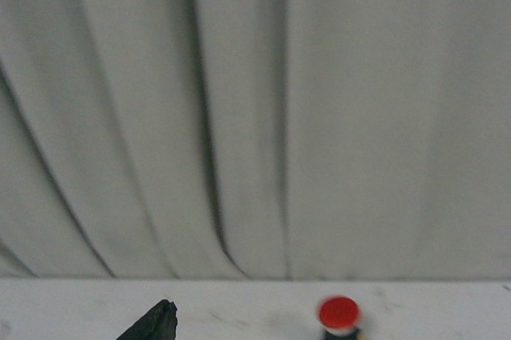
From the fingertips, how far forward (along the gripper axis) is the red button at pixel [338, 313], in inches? 7.8
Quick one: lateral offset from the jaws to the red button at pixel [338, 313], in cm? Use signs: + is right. 2.7
